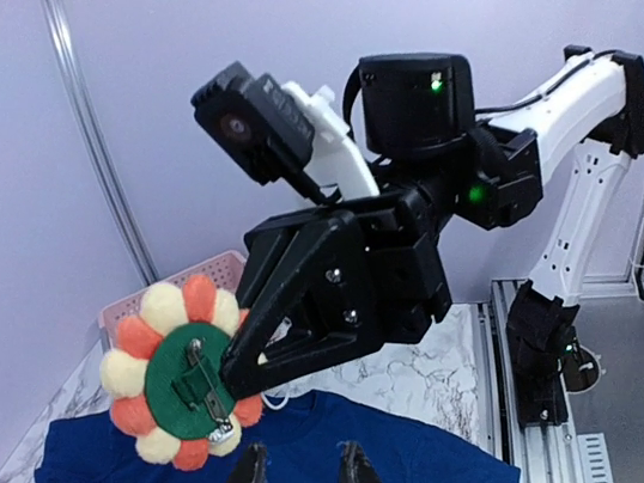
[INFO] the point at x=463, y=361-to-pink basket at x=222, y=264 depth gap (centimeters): 22.2
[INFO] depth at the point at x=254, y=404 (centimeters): 15.0
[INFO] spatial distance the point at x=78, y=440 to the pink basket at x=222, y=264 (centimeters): 42.1
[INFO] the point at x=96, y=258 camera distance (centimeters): 75.0
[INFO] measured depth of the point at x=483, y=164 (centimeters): 24.8
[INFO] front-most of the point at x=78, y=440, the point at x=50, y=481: point at x=50, y=481
